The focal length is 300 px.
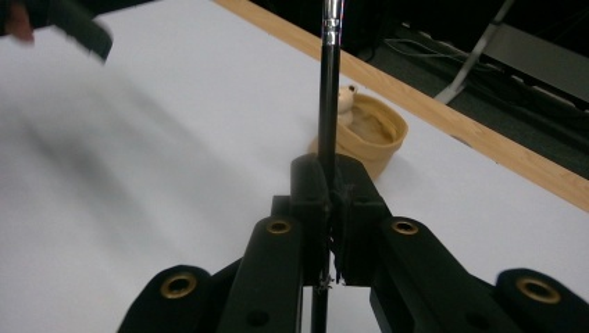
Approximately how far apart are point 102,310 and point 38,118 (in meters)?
0.235

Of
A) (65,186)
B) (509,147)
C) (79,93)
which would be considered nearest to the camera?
(65,186)

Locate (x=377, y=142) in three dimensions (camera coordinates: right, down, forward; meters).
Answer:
(0.088, -0.025, 0.321)

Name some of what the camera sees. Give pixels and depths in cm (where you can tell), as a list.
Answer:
- stick (329, 89): 9.2 cm
- pot (375, 136)

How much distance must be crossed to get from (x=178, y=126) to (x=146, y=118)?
3.9cm

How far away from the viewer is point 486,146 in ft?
1.427

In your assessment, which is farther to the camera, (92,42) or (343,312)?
(343,312)

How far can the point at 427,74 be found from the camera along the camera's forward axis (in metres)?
1.743

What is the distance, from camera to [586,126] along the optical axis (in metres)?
1.606

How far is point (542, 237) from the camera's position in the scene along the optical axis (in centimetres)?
31.8

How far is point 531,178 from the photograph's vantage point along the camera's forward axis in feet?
1.328

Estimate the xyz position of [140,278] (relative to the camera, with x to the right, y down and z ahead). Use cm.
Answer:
(-12.2, 8.9, 23.9)

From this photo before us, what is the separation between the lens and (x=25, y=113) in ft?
1.077

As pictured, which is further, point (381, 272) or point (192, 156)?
point (192, 156)

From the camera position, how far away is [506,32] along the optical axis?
4.416 ft

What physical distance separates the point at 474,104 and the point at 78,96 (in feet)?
5.780

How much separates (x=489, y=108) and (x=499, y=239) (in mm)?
1580

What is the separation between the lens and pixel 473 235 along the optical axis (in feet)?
1.013
